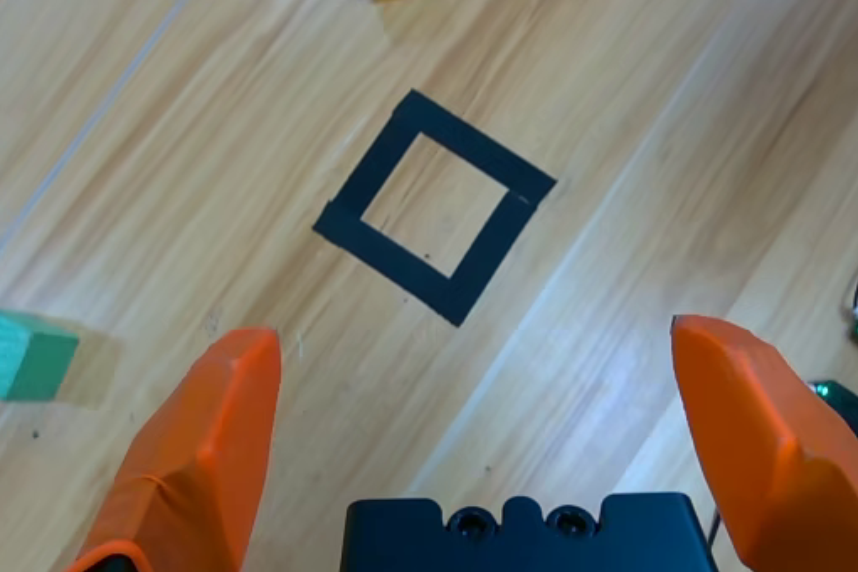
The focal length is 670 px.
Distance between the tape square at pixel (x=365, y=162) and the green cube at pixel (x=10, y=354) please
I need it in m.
0.217 metres
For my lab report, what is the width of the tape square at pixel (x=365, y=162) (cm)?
10.0 centimetres
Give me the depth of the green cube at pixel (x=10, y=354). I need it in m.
0.344 metres
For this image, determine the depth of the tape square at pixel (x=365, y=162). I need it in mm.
388 millimetres
